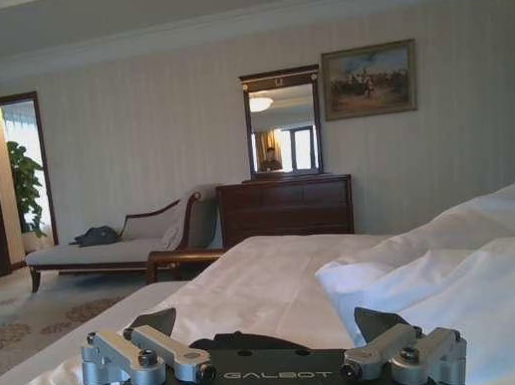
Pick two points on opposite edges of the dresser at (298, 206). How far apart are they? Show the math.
Physical span ≈ 107.8 cm
Endpoints: (221, 216), (351, 200)
Span in pixels = √((351 - 221)² + (216 - 200)²) = 131 px
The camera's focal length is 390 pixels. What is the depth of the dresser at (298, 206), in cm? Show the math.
Distance from the camera = focal length × physical span / span in pixels = 390 × 107.8 / 131 = 320.9 cm
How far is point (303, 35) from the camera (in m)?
3.408
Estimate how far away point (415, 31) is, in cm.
320.4
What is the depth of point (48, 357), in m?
1.178
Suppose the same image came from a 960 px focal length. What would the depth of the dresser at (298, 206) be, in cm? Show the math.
Distance from the camera = focal length × physical span / span in pixels = 960 × 107.8 / 131 = 790.0 cm
